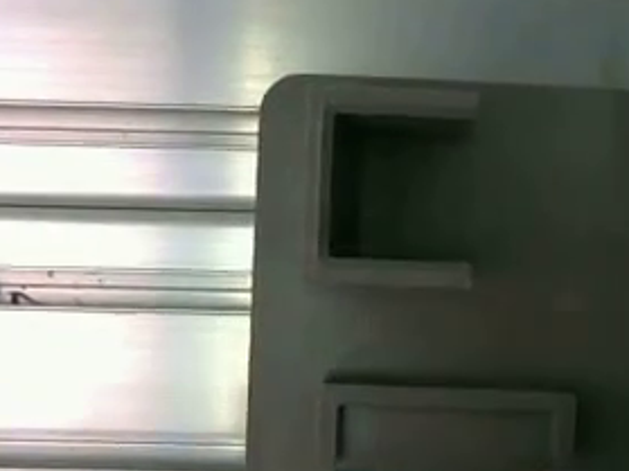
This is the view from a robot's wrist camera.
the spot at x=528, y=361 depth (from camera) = 208 millimeters
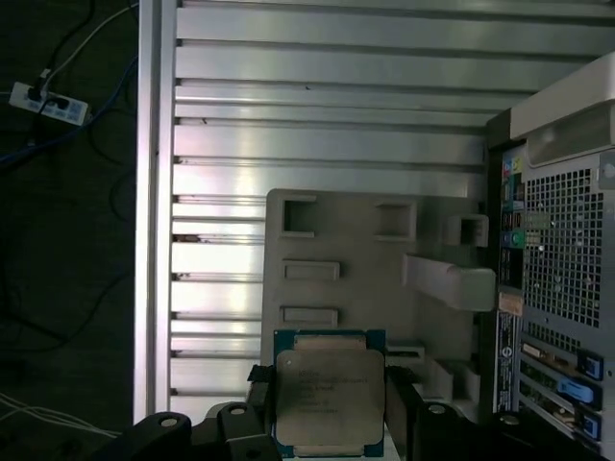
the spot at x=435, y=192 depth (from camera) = 392 millimeters
